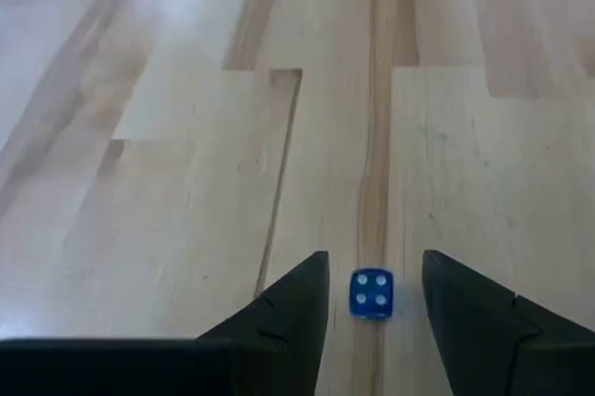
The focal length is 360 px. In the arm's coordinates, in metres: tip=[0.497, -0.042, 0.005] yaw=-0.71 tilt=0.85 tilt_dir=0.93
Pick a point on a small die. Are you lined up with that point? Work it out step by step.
Small die: pixel (372, 294)
Spot straight below the gripper: (378, 273)
Offset right in the image ≈ -0.002 m
Offset up in the image ≈ -0.007 m
Image right, in the arm's axes = (cos(yaw), sin(yaw)) = (cos(-0.71), sin(-0.71)) = (0.758, -0.652)
Image up, in the arm's axes = (-sin(yaw), cos(yaw)) = (0.652, 0.758)
Move = offset right × image right + offset up × image up = -0.002 × (0.758, -0.652) + (-0.007) × (0.652, 0.758) = (-0.006, -0.004) m
Goal = tip + move = (0.497, -0.042) + (-0.006, -0.004) = (0.491, -0.046) m
Length of the move = √((-0.006)² + (-0.004)²) = 0.007 m
Lined up (within 0.02 m)? 0.007 < 0.02, so yes
